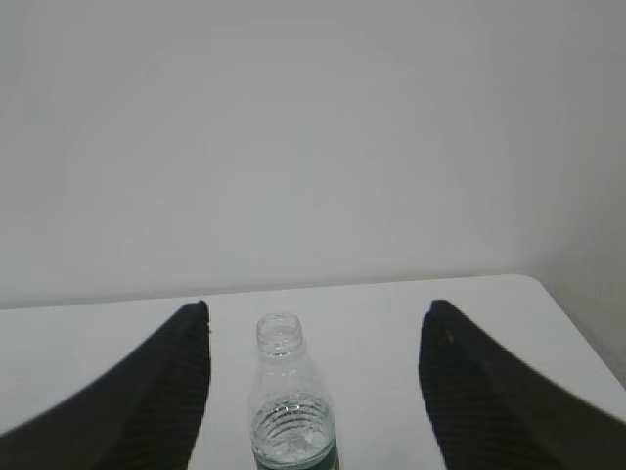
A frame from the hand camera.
With depth held fixed, what translation aligns the gripper with the bottle?

Roughly 0.011 m to the left and 0.166 m down.

What's the forward offset of the bottle from the fingertips along the tool axis?

Close to 0.144 m.

